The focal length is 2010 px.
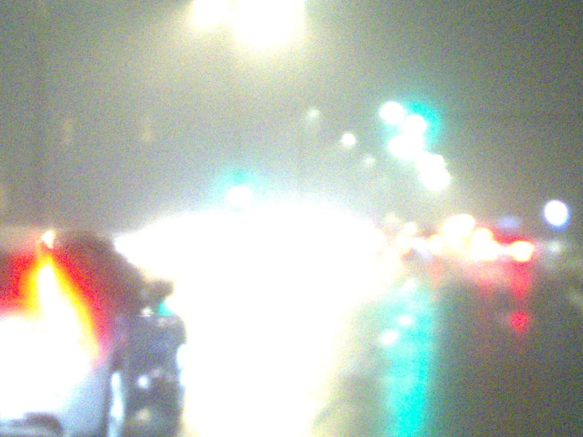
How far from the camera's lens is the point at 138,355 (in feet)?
41.4

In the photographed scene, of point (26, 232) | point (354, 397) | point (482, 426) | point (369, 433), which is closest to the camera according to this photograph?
point (26, 232)

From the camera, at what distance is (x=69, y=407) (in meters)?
11.2

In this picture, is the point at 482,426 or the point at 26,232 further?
the point at 482,426

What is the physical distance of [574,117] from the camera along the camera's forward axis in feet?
225

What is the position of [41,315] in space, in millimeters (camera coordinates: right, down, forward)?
(-1392, 534, 11182)

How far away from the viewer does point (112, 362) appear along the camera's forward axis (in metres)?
11.7

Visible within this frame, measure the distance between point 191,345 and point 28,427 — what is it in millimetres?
4060

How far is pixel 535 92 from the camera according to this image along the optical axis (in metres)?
68.9

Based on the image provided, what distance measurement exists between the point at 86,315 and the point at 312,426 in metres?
4.32

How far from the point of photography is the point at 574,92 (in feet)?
225

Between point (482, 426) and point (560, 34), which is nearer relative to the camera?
point (482, 426)

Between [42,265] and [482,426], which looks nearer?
[42,265]

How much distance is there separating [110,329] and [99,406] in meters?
0.73

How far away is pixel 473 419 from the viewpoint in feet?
54.2

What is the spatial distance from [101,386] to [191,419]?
3.50 metres

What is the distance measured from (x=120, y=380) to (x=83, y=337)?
1007 mm

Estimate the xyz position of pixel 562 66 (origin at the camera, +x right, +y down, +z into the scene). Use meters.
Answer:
(9.23, -5.14, 68.79)

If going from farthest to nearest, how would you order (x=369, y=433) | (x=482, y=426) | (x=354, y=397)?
(x=354, y=397) → (x=482, y=426) → (x=369, y=433)

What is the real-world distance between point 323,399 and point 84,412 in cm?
623

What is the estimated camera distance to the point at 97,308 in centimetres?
1201

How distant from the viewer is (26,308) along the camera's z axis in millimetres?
11217

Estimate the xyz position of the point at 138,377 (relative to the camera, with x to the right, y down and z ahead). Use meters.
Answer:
(-0.98, 1.02, 12.98)
